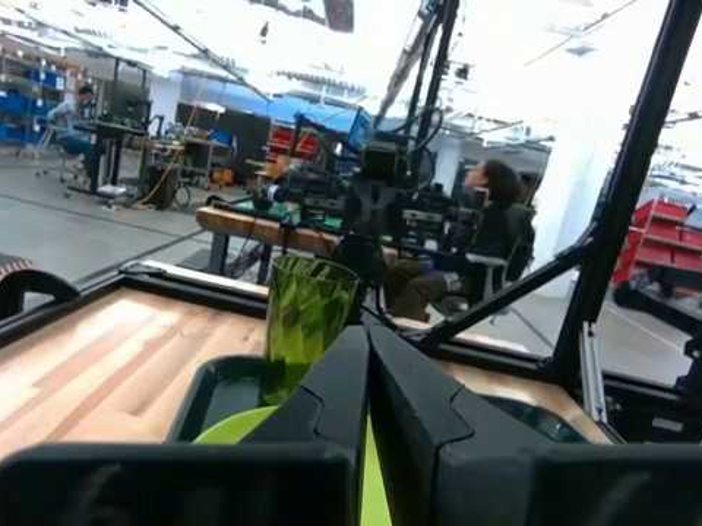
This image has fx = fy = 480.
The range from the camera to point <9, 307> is 585 mm.
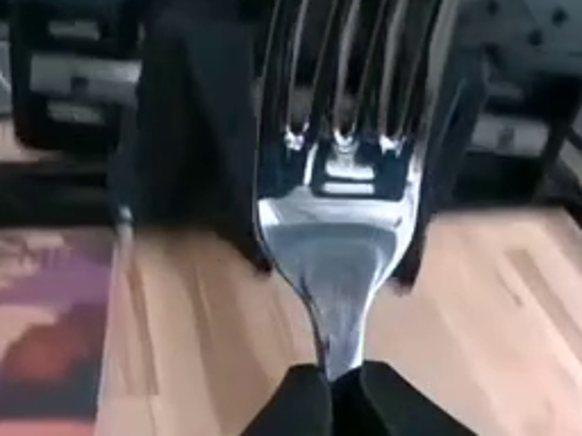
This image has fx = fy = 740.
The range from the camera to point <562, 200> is 720 mm.
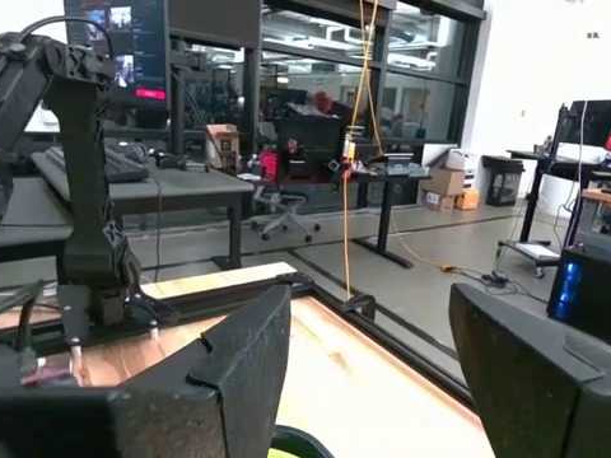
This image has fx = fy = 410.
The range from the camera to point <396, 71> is 5177 mm.
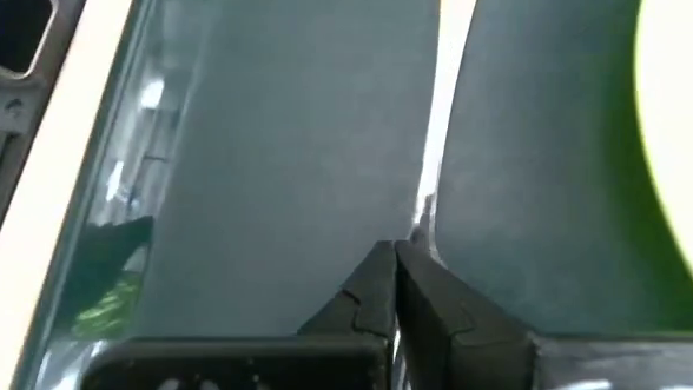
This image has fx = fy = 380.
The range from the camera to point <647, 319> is 104 mm.
